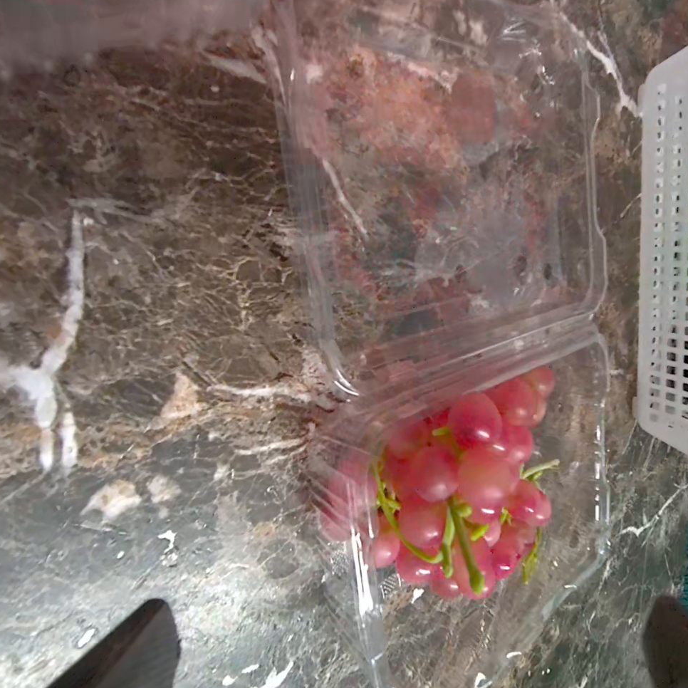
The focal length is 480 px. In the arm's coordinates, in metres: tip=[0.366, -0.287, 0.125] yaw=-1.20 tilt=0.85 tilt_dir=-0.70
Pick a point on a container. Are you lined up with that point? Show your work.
Container: at (439, 107)
Spot straight below the gripper: (196, 482)
Gap right in the picture ≈ 0.119 m
Gap up in the picture ≈ 0.147 m
Picture right, in the arm's axes = (cos(yaw), sin(yaw)) = (cos(-1.20), sin(-1.20)) = (0.362, -0.932)
Picture up, in the arm's axes = (-sin(yaw), cos(yaw)) = (0.932, 0.362)
Move = gap right × picture right + gap up × picture up = 0.119 × (0.362, -0.932) + 0.147 × (0.932, 0.362) = (0.180, -0.058) m
New position = tip + move = (0.366, -0.287) + (0.180, -0.058) = (0.546, -0.345) m
Length of the move = √(0.180² + (-0.058)²) = 0.189 m
Lined up (within 0.02 m)? 0.189 ≥ 0.02, so no
